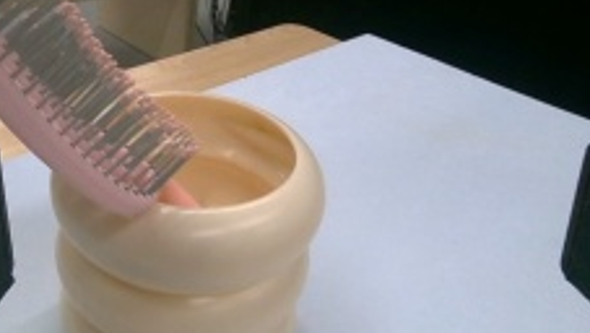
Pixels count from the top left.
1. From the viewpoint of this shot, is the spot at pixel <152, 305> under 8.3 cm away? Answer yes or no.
no
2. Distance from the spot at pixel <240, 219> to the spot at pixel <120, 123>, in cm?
about 5.7 cm
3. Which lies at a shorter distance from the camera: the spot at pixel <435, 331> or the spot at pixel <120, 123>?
the spot at pixel <120, 123>
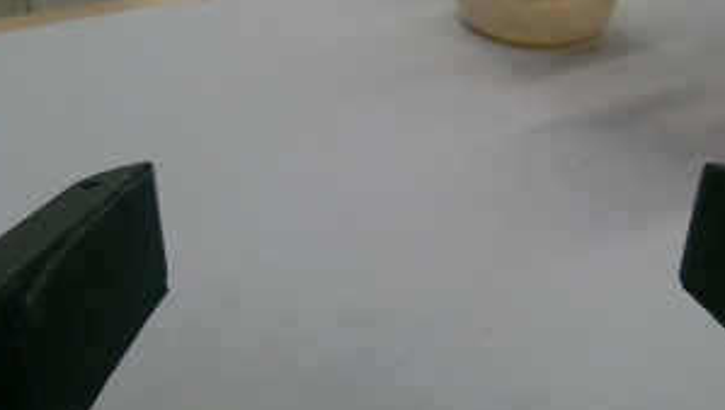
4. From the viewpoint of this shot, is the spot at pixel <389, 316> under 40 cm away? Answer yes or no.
yes
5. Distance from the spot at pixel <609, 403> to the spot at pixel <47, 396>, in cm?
about 13.7 cm
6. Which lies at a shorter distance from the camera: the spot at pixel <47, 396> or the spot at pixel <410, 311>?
the spot at pixel <47, 396>
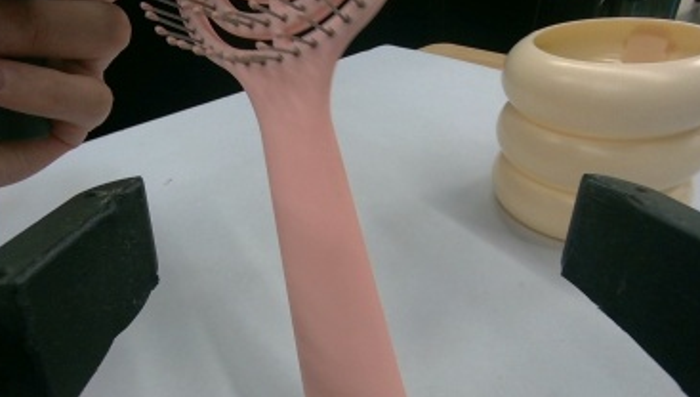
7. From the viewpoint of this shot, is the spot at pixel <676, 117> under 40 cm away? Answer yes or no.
yes
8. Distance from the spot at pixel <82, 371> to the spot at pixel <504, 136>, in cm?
about 22.7 cm
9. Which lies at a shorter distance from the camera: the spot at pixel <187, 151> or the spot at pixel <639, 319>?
the spot at pixel <639, 319>
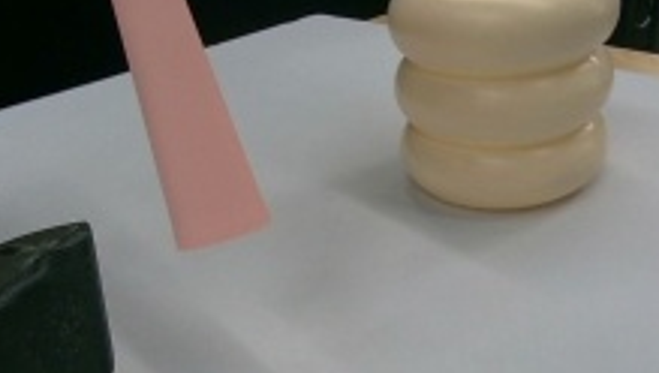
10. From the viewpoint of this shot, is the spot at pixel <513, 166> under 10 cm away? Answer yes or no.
no
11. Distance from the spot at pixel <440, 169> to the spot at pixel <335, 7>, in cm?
about 80.4 cm
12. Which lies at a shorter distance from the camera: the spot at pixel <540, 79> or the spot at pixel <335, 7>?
the spot at pixel <540, 79>
